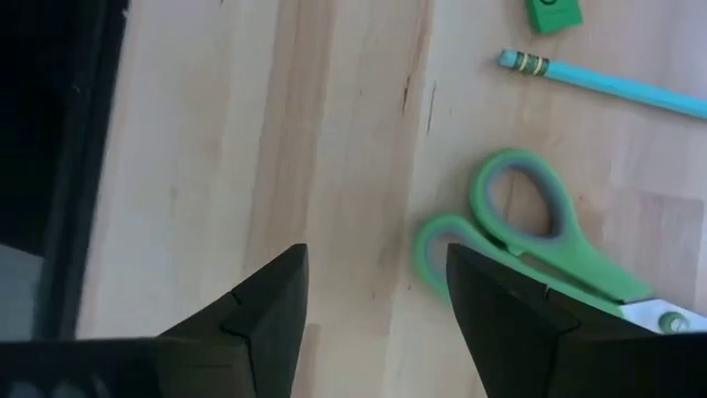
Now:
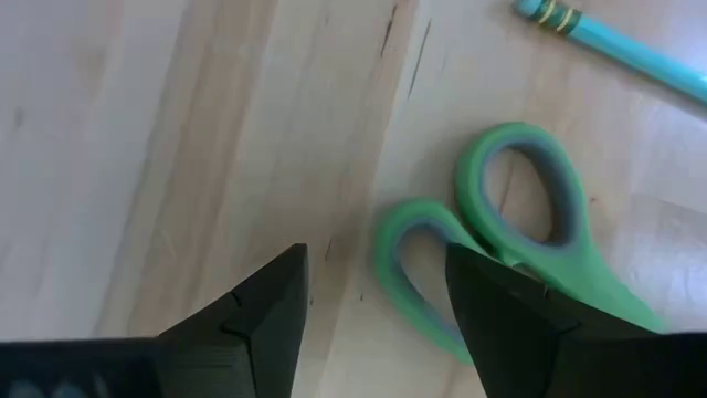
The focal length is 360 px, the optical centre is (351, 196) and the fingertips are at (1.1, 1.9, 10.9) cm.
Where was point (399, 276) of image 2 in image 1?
[435, 271]
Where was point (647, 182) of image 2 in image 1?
[627, 178]
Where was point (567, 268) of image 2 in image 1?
[562, 253]
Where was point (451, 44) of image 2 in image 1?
[453, 96]
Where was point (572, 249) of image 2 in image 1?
[565, 239]
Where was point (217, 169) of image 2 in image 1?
[298, 206]
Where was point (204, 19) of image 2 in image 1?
[279, 106]
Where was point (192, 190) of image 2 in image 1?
[284, 221]
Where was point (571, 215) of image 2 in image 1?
[561, 214]
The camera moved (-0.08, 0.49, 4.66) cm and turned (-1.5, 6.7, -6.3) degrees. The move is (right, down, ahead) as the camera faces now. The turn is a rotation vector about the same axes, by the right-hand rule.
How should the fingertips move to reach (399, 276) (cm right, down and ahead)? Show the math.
Match in image 1: (435, 271)
Lens distortion: small
With the camera's turn undone = (435, 271) rotated by (1.5, -6.7, 6.3) degrees = (383, 266)
Shift in x = 383 − 399 = -16 px
Pixels from centre = 383 − 351 = 32 px
Depth = (focal length × move right − pixels from centre × move ahead) ÷ shift = (360 × (-0.08) − 32 × 4.66) ÷ (-16) = (-28.8 − 149.12) ÷ (-16) = -177.92 ÷ (-16) = 11.1 cm
Right of the camera = (x − centre x) × depth ÷ focal length = (399 − 351) × 11.1 ÷ 360 = 1.5 cm
Down from the camera = (y − centre y) × depth ÷ focal length = (276 − 196) × 11.1 ÷ 360 = 2.5 cm
From the fingertips = (right, down, depth) − fingertips = (1.5, 2.5, 11.1) − (1.1, 1.9, 10.9) = (0.4, 0.6, 0.2) cm
Is that point where the fingertips would close? yes
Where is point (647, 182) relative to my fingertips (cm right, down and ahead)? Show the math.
Match in image 1: (627, 178)
Lens distortion: small
With the camera's turn undone = (627, 178) rotated by (1.5, -6.7, 6.3) degrees = (566, 196)
Shift in x = 566 − 647 = -81 px
Pixels from centre = 566 − 351 = 215 px
Depth = (focal length × move right − pixels from centre × move ahead) ÷ shift = (360 × (-0.08) − 215 × 4.66) ÷ (-81) = (-28.8 − 1001.9) ÷ (-81) = -1030.7 ÷ (-81) = 12.7 cm
Right of the camera ≈ 10.6 cm
Down from the camera ≈ -0.5 cm
From the fingertips = (right, down, depth) − fingertips = (10.6, -0.5, 12.7) − (1.1, 1.9, 10.9) = (9.5, -2.4, 1.8) cm
Is that point where the fingertips would close? no
